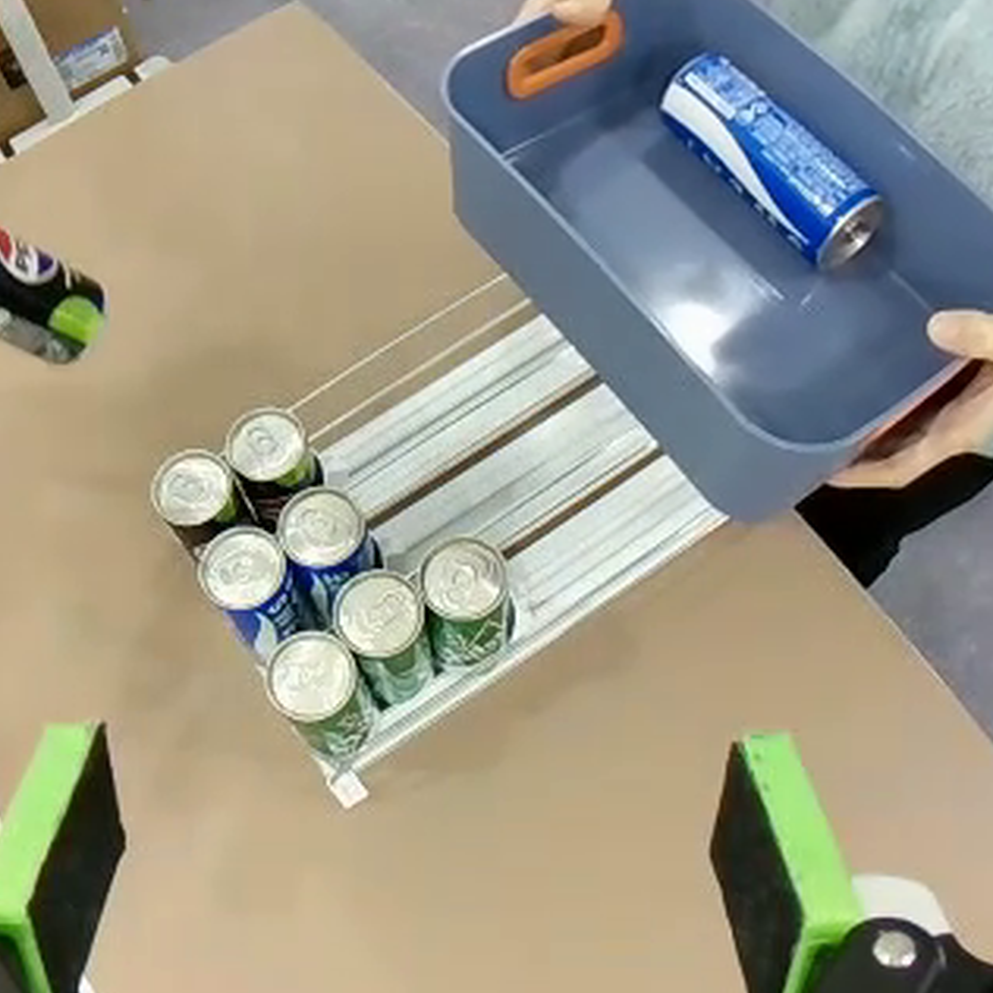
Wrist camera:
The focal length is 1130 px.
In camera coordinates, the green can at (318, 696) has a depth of 0.623 m.
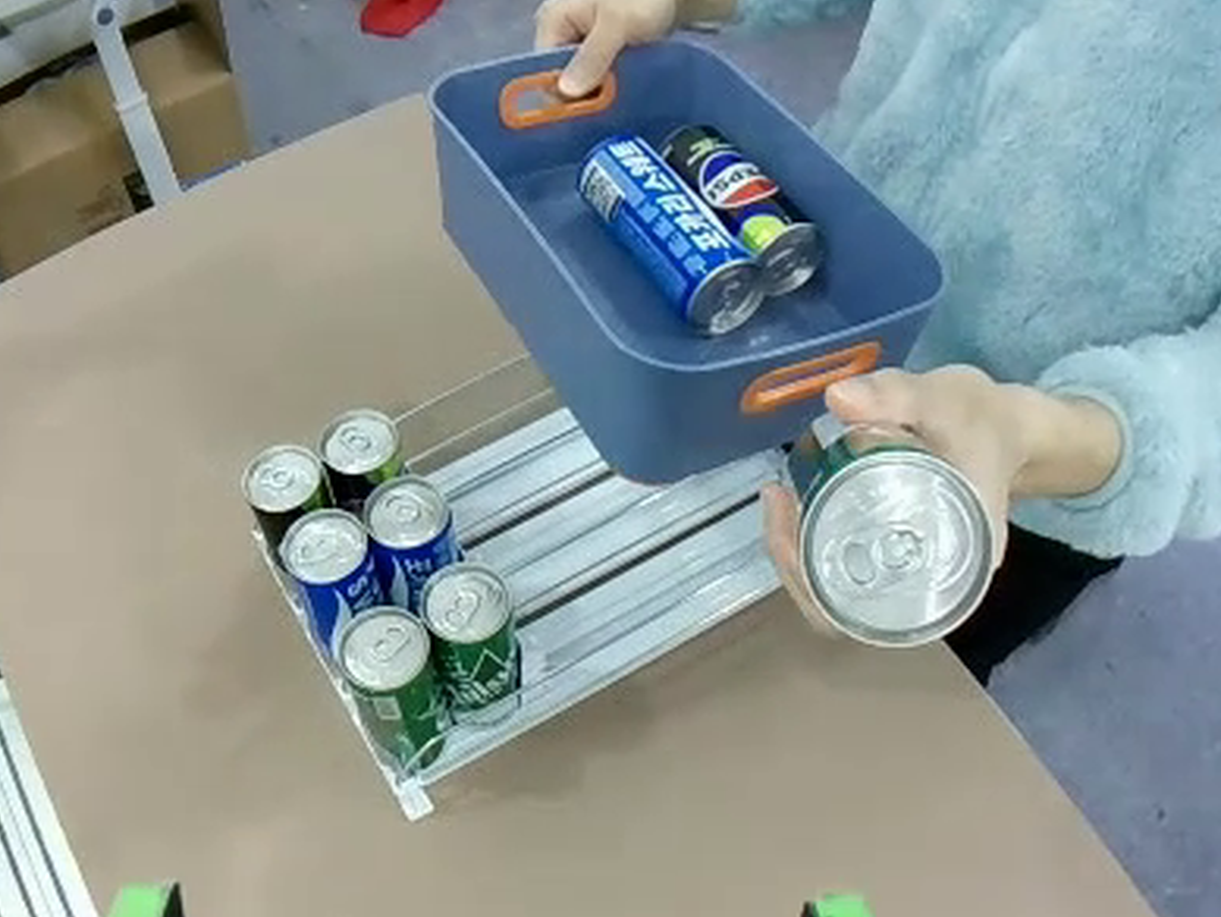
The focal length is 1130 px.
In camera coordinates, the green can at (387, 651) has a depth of 0.628 m.
